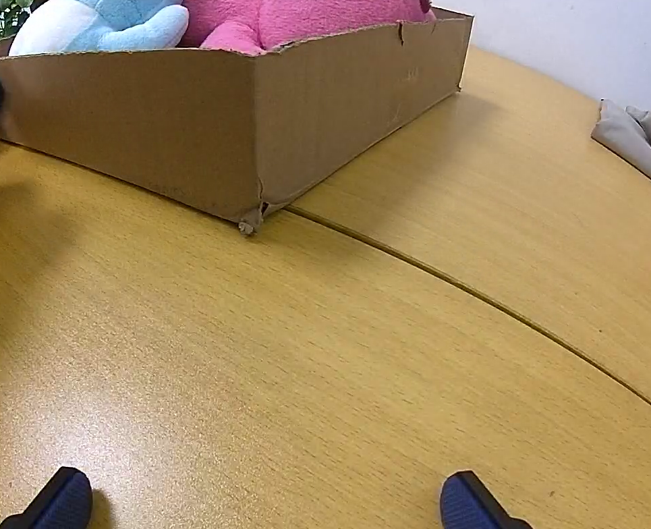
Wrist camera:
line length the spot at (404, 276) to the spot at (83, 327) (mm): 130
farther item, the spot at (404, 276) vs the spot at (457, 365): spot at (404, 276)
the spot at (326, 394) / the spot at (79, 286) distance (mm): 111
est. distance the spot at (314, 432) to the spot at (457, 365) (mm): 59
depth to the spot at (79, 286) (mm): 151
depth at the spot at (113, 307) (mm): 145
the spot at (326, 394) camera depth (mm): 128
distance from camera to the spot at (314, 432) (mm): 118
